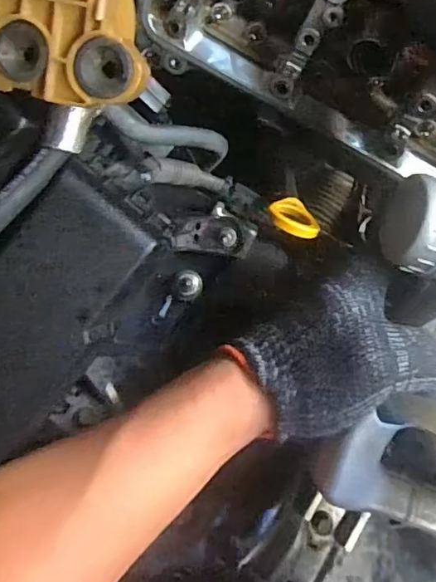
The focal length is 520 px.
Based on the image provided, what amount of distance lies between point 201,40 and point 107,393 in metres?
0.29

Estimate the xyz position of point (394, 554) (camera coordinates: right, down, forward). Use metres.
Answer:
(0.156, 0.224, 0.531)

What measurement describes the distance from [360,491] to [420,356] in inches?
3.49

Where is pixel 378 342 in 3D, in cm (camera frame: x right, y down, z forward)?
(7.5, 2.1, 26.0)

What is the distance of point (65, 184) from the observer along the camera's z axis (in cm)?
25.0

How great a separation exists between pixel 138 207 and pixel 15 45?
0.318 ft

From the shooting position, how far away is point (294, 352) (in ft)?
0.92

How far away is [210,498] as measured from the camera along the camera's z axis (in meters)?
0.36

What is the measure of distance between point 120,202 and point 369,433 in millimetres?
176

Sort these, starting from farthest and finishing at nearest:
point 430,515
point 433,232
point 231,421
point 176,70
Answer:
1. point 176,70
2. point 430,515
3. point 231,421
4. point 433,232

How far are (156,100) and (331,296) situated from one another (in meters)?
0.17

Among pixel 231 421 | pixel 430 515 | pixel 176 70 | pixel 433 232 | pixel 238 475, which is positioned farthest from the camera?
pixel 176 70

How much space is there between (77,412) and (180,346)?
0.08m

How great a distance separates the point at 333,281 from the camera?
29.0 centimetres

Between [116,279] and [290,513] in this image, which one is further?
[290,513]

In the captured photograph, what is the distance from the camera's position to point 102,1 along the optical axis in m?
0.20

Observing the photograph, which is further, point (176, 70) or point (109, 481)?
point (176, 70)

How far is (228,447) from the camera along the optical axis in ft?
0.96

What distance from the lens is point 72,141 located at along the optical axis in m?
0.24

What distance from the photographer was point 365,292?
0.29m

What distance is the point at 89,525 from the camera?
0.27 meters

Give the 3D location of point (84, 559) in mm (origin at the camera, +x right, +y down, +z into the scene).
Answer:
(-61, 117, 269)
